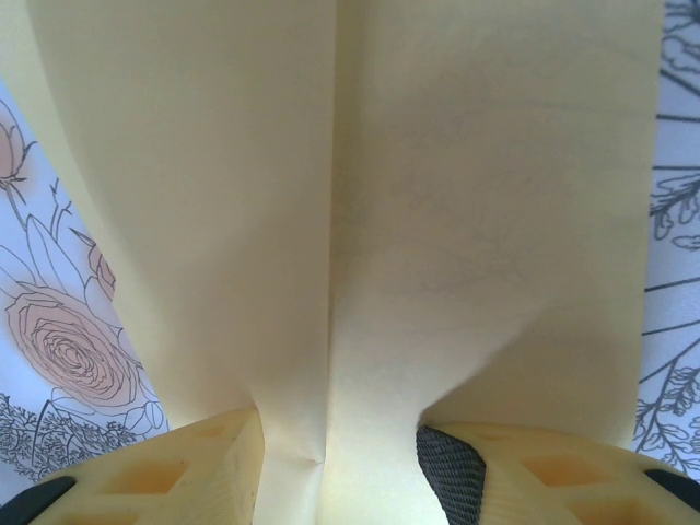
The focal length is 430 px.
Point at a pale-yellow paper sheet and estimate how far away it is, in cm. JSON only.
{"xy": [477, 131], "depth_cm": 5.5}
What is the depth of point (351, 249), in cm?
6.8
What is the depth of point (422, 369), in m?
0.08
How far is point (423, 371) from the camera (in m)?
0.08
